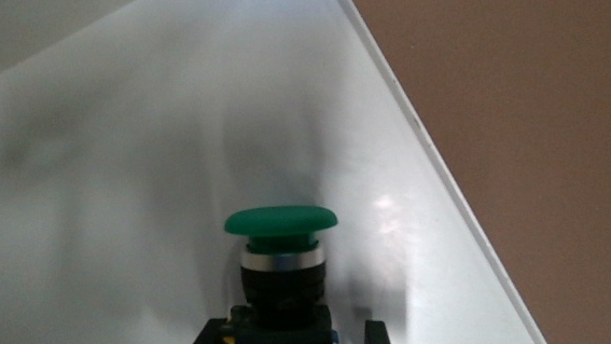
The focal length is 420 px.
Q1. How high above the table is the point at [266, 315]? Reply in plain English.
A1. Its height is 3.2 cm.

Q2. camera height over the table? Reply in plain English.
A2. It's 17.3 cm up.

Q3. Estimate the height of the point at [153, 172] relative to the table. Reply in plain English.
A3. It's 0.0 cm up.

